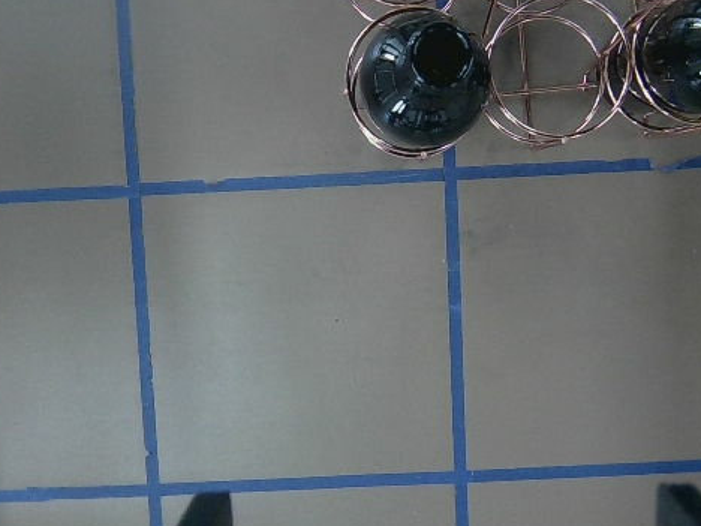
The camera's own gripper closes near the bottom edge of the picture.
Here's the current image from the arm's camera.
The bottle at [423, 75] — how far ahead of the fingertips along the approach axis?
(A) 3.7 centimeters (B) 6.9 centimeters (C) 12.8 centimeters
C
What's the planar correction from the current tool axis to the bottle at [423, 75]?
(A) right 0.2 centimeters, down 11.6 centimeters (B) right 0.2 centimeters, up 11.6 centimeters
B
